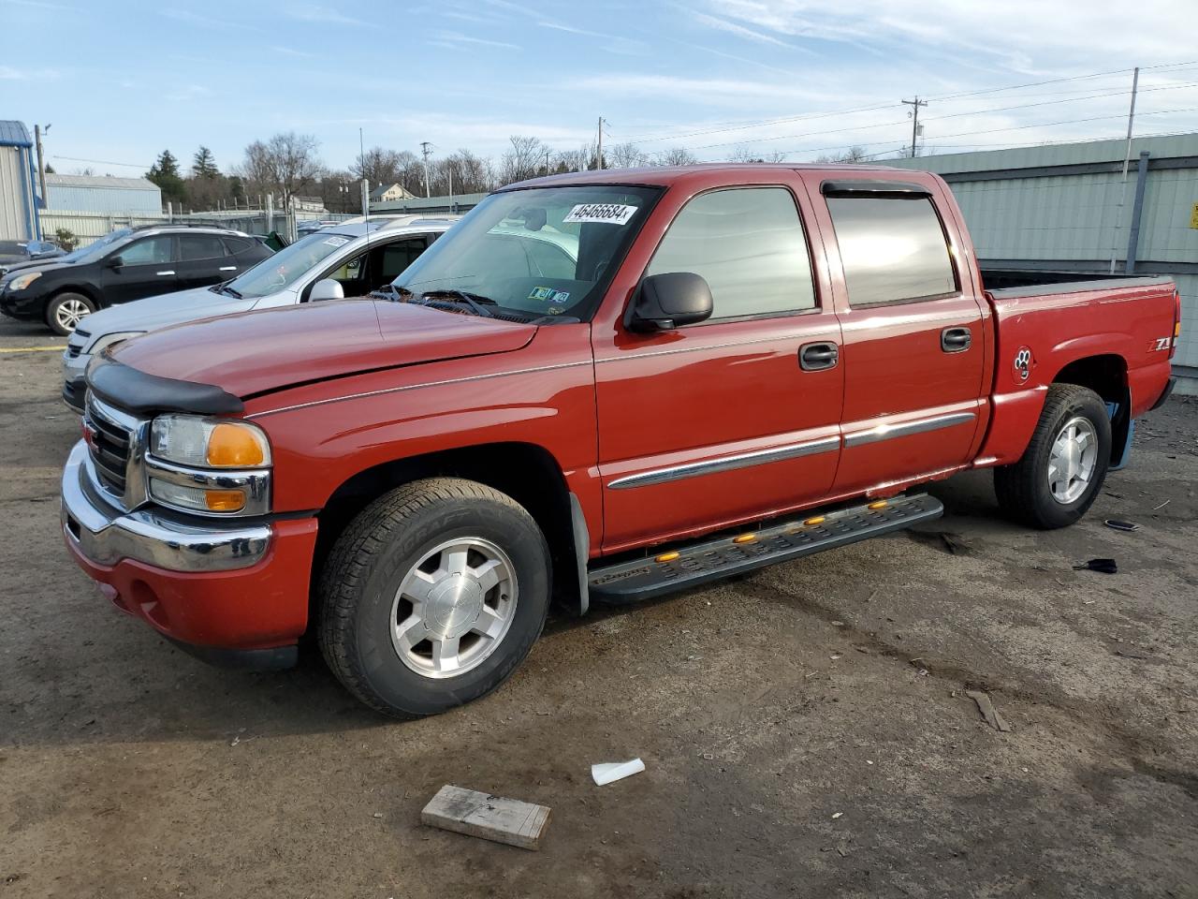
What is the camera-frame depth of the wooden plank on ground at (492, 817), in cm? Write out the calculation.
Opposite edges: (427, 803), (545, 829)
Actual size across the line of sight ≈ 35.7 cm
Apparent size = √((545 − 427)² + (829 − 803)²) = 121 px
Focal length ≈ 940 px
Depth = focal length × actual size ÷ apparent size = 940 × 35.7 ÷ 121 = 277.3 cm
